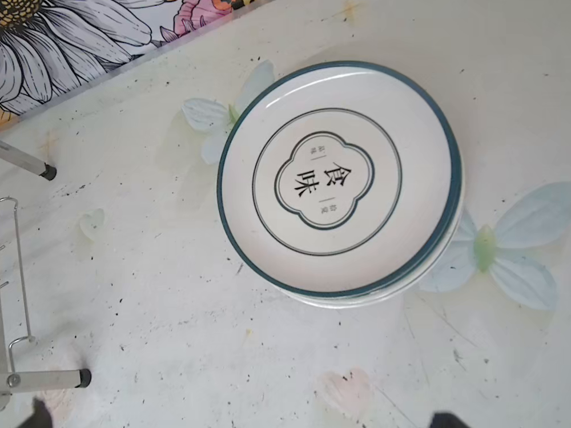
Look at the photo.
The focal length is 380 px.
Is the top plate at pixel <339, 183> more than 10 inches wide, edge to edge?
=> No
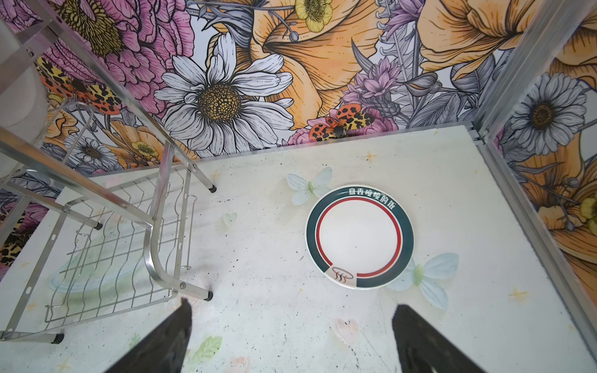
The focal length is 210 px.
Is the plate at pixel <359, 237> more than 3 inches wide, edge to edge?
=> Yes
